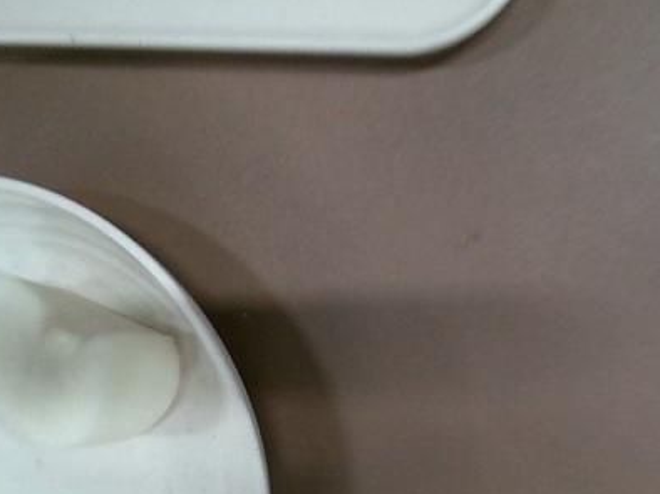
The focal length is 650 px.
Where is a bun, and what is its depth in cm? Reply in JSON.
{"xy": [72, 380], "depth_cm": 19.1}
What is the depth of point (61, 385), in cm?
19.1
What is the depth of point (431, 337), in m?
0.191
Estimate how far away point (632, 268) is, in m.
0.175
